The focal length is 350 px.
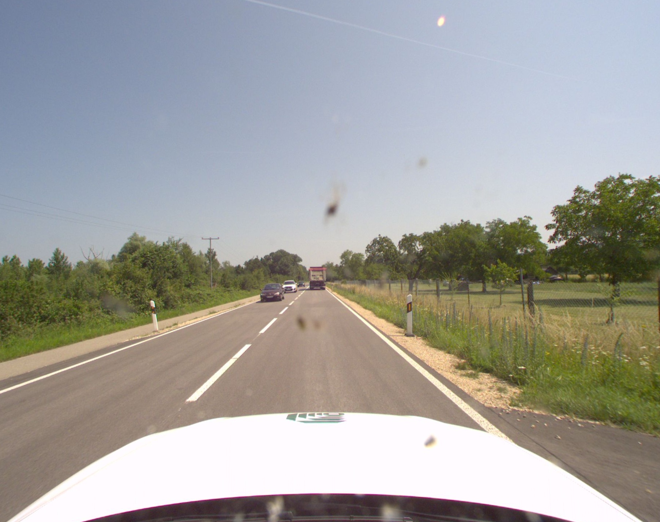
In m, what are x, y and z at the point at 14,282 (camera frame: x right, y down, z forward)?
(-27.12, 1.81, 28.81)

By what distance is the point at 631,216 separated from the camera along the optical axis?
2424cm

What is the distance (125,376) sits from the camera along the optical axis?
5.84 m

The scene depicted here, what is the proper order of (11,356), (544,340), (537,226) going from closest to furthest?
(544,340), (11,356), (537,226)

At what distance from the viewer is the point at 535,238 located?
3970 cm

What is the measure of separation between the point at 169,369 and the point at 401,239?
1524 inches

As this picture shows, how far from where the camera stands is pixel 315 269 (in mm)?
53947

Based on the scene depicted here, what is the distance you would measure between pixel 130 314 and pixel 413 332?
46.1ft

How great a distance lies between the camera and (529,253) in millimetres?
40363

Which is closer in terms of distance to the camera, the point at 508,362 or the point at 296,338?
the point at 508,362

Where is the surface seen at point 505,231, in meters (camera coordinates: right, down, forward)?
(20.06, -3.24, 42.50)

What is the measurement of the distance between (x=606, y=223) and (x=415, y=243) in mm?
20054

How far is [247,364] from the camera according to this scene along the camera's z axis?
6.41 metres

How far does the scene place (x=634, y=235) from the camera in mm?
25099

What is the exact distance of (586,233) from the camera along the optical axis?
25402 mm

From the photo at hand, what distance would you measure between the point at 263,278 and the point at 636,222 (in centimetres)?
4833

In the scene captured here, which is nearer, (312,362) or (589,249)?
(312,362)

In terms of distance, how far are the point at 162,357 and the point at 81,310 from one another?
31.2 feet

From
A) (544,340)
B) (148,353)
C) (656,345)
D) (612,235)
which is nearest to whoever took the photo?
(656,345)

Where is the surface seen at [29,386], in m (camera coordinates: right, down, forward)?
(-4.96, 2.04, 5.47)

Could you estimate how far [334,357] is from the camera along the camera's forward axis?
271 inches

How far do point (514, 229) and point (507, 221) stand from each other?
289 cm
